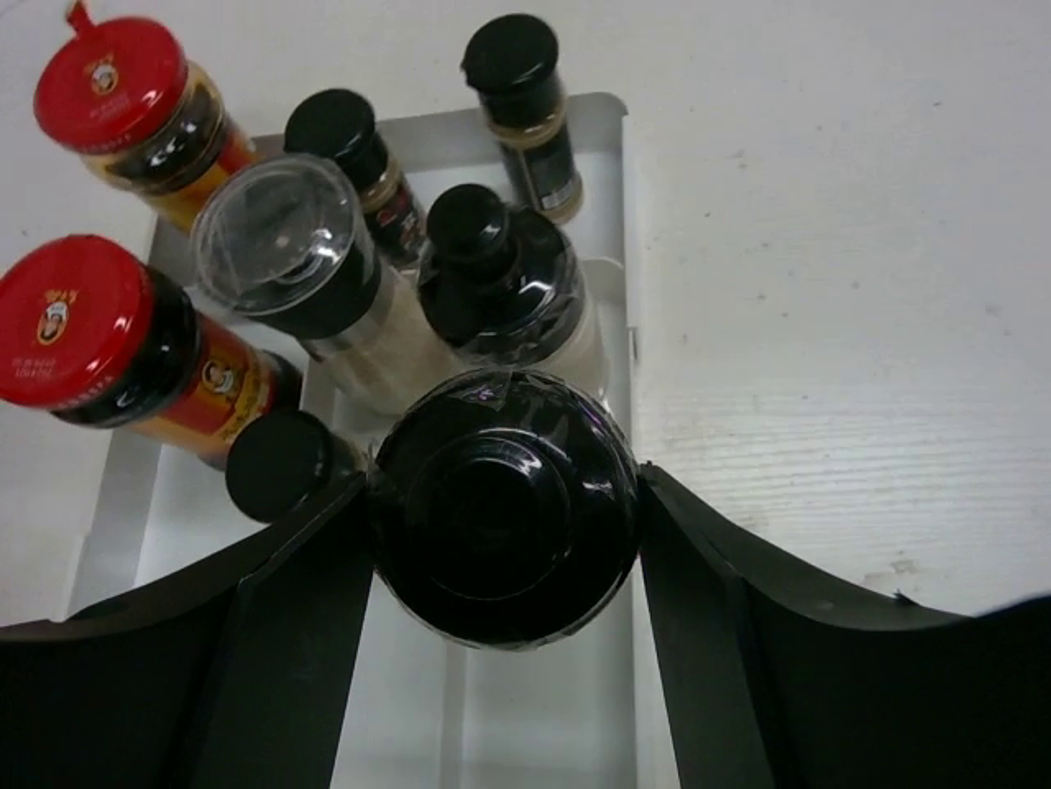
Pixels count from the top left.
Query: How wide is the wide black-lidded bottle @ (503, 503) from the gripper's point of view? Report lengths in cm. Tell me briefly.
Result: Roughly 5.2 cm.
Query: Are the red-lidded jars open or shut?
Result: Both of the red-lidded jars are shut.
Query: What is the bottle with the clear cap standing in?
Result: a white tray
Query: What's nearer the camera in this picture, the wide black-lidded bottle @ (503, 503) or the small black-capped bottle @ (289, 467)? Tell me briefly.
Result: Looks like the wide black-lidded bottle.
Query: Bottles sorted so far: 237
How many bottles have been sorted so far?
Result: So far, 237 bottles have been sorted.
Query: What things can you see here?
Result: Two red-lidded jars, several black-capped bottles, a bottle with a clear cap, a white tray, a pale tabletop and a black gripper.
